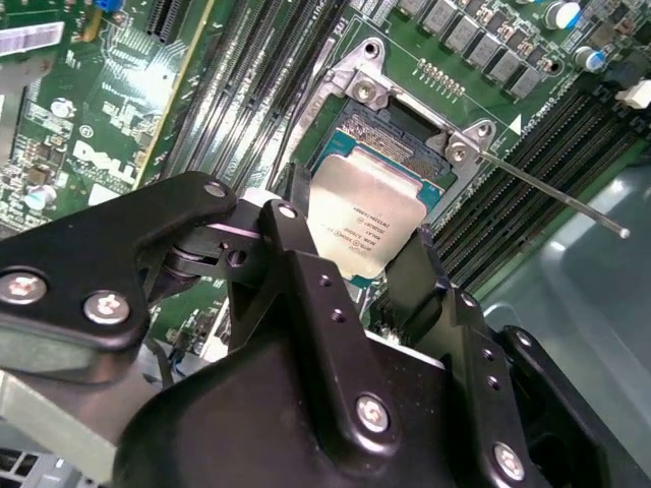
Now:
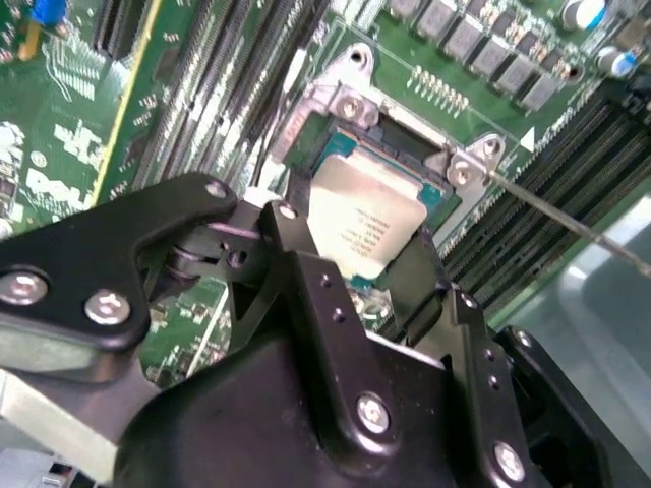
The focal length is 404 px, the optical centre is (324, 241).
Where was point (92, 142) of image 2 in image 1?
[135, 117]
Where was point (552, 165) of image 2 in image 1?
[536, 147]
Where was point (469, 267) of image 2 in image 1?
[462, 239]
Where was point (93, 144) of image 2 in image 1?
[136, 119]
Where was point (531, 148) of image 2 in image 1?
[518, 132]
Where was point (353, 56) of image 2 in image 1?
[367, 47]
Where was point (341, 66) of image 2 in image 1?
[357, 56]
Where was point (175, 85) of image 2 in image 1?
[213, 69]
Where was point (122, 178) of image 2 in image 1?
[165, 148]
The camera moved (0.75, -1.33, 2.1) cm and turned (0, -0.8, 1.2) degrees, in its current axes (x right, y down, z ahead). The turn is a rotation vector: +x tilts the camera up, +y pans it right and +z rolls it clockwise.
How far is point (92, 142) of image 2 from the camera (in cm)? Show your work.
Match in image 1: (135, 117)
Lens distortion: small
With the camera's turn undone = (135, 117) rotated by (0, 0.8, -1.2) degrees = (139, 122)
Parallax in x = 139 - 92 = 47 px
Pixels from centre = 139 - 324 = -185 px
Depth = (focal length × move right - pixels from centre × move ahead) / parallax = (404 × 0.75 - (-185) × 2.1) / 47 = (303 - (-388.5)) / 47 = 691.5 / 47 = 14.7 cm
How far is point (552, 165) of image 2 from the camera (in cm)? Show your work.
Match in image 1: (536, 147)
Lens distortion: small
With the camera's turn undone = (536, 147) rotated by (0, 0.8, -1.2) degrees = (541, 142)
Parallax in y = 142 - 165 = -23 px
Pixels from centre = 142 - 241 = -99 px
Depth = (focal length × move down - pixels from centre × move ahead) / parallax = (404 × (-1.33) - (-99) × 2.1) / (-23) = (-537.32 - (-207.9)) / (-23) = -329.42 / (-23) = 14.3 cm
